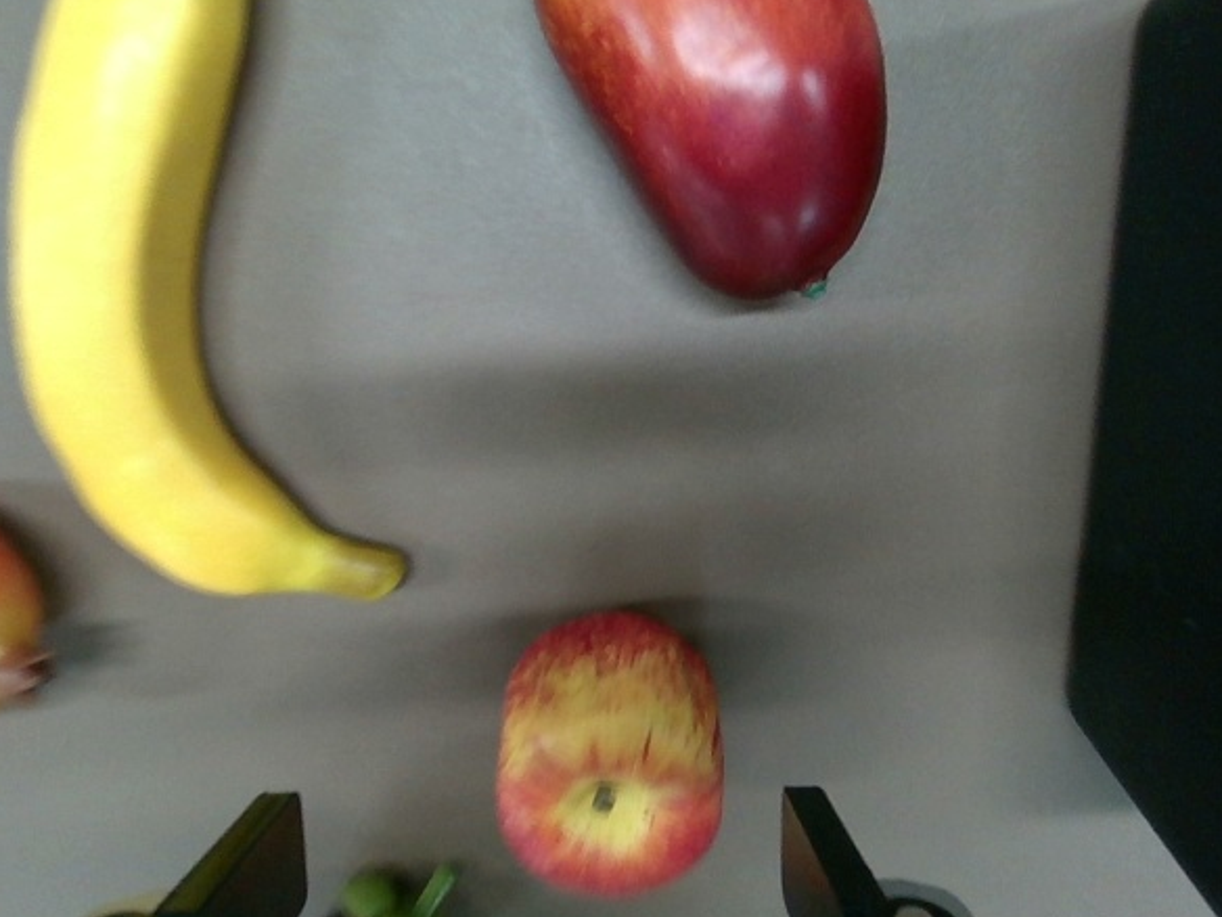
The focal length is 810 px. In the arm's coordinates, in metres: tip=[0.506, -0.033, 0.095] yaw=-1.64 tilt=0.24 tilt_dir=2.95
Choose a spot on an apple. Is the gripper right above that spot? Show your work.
Apple: pixel (607, 784)
Going straight down, the gripper lands at: (570, 632)
Gap right in the image ≈ 0.011 m
Gap up in the image ≈ -0.027 m
Image right, in the arm's axes = (cos(yaw), sin(yaw)) = (cos(-1.64), sin(-1.64)) = (-0.069, -0.998)
Image up, in the arm's axes = (-sin(yaw), cos(yaw)) = (0.998, -0.069)
Move = gap right × image right + gap up × image up = 0.011 × (-0.069, -0.998) + (-0.027) × (0.998, -0.069) = (-0.028, -0.009) m
Target = tip + move = (0.506, -0.033) + (-0.028, -0.009) = (0.478, -0.042) m
Distance to move = √((-0.028)² + (-0.009)²) = 0.029 m
Lined up (within 0.02 m)? 0.029 ≥ 0.02, so no
